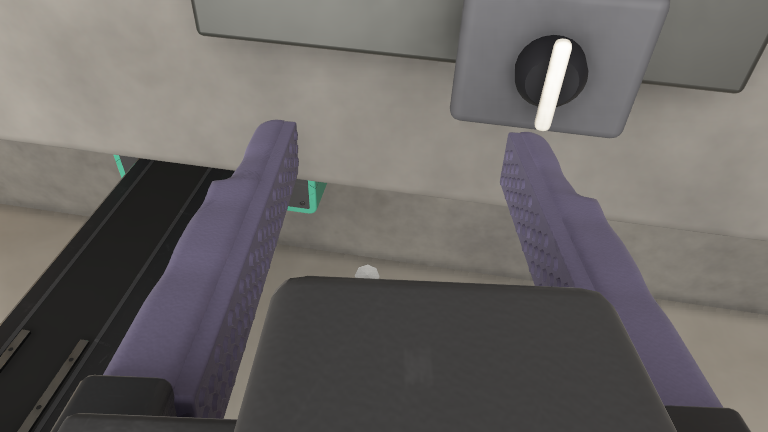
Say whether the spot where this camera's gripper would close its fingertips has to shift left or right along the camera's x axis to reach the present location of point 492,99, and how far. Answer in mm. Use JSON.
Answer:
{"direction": "right", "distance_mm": 32}

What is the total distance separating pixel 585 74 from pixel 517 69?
0.067ft

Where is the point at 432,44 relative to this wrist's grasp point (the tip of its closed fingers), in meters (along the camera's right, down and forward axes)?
(0.014, -0.049, 0.054)

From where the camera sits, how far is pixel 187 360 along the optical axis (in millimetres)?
84

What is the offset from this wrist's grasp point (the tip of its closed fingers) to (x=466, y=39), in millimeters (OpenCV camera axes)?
(21, -37, 10)

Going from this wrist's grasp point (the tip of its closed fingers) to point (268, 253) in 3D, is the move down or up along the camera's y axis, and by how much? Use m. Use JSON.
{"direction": "down", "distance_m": 0.028}

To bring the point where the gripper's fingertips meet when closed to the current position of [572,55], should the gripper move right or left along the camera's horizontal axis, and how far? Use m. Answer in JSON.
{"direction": "right", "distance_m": 0.051}

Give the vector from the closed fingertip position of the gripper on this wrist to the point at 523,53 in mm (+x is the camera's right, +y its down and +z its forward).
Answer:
(38, -31, 6)

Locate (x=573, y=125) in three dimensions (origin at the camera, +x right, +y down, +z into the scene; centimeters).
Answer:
(6.5, -3.1, 19.1)

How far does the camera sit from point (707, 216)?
28.6 cm

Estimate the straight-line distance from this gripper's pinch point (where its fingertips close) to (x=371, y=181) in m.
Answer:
0.141

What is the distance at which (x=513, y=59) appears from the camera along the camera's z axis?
179 mm

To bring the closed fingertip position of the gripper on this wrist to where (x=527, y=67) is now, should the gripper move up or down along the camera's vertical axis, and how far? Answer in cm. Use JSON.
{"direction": "up", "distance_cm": 2.6}

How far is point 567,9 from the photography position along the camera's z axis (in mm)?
166

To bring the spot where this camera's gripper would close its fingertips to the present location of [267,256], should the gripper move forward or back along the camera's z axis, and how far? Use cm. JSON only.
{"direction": "back", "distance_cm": 4.0}

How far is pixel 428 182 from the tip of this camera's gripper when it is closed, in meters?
0.135

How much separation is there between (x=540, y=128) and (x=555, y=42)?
0.027 metres

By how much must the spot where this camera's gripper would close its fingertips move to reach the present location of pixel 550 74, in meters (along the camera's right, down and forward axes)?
(0.044, -0.023, -0.002)

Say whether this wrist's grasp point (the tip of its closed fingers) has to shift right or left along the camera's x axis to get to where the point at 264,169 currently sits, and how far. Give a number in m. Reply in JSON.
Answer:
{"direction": "left", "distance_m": 0.034}

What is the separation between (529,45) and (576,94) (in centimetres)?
2.1
